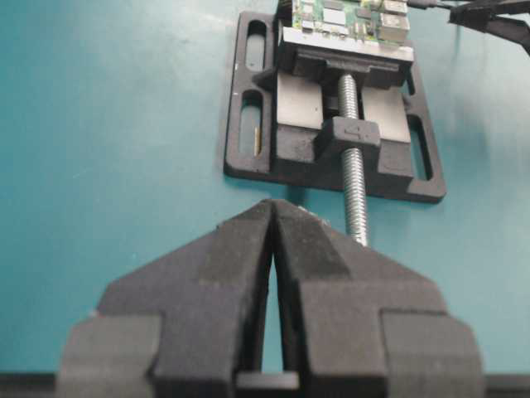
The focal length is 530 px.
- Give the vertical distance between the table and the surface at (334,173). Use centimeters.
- 2.0 cm
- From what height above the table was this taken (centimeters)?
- 28.8 cm
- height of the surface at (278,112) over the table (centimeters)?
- 2.9 cm
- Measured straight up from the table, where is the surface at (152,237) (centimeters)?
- 0.0 cm
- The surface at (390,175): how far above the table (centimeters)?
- 2.7 cm
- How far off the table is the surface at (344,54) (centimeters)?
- 5.3 cm
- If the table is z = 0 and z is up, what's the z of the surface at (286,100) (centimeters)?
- 2.9 cm
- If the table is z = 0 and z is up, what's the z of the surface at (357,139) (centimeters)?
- 5.5 cm
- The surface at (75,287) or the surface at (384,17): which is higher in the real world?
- The surface at (384,17)
